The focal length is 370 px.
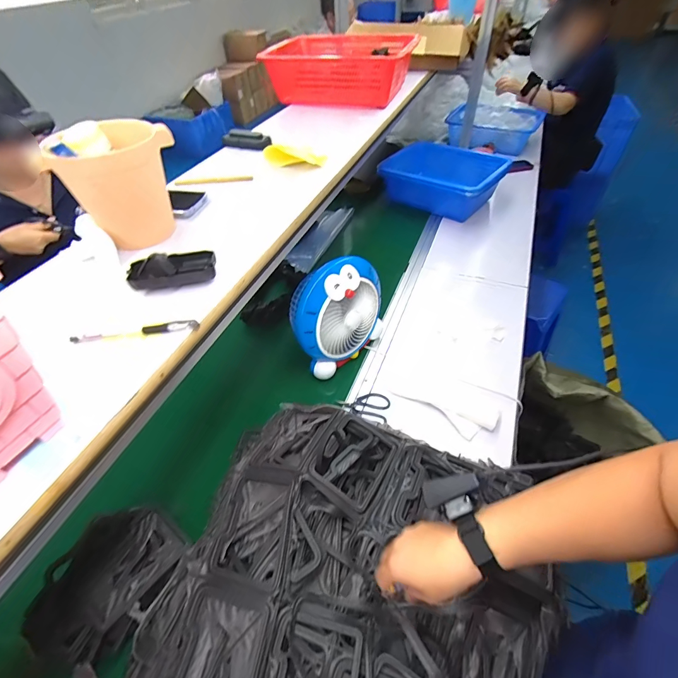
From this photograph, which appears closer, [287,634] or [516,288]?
[287,634]

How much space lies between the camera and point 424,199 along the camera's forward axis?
1.264 metres

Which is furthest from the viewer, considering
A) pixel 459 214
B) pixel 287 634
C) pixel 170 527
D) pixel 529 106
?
pixel 529 106

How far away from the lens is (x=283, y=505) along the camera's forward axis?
55.4 centimetres

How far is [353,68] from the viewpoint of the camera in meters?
0.916

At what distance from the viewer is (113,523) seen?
24.11 inches

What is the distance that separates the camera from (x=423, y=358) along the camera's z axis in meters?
0.864

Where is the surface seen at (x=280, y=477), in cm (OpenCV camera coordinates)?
(-9.1, 21.5, 58.1)

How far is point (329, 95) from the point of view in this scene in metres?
0.991

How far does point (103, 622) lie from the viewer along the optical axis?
511 mm

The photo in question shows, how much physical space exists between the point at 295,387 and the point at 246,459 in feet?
1.062

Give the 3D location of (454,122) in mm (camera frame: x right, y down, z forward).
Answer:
(492, -919, 1592)

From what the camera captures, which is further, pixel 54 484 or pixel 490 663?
pixel 490 663

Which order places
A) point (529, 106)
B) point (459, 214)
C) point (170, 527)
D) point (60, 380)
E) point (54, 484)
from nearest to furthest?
point (54, 484) < point (60, 380) < point (170, 527) < point (459, 214) < point (529, 106)

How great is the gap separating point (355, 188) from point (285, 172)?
74.1cm

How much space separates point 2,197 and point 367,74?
0.930 meters

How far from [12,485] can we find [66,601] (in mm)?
341

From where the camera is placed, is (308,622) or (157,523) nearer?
(308,622)

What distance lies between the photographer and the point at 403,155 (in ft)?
4.229

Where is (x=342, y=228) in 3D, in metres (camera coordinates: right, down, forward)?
(0.012, -0.391, 1.328)

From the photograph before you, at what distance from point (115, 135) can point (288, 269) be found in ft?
1.860

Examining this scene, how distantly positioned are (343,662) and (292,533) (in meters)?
0.156

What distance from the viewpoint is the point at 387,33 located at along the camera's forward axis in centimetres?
105.6
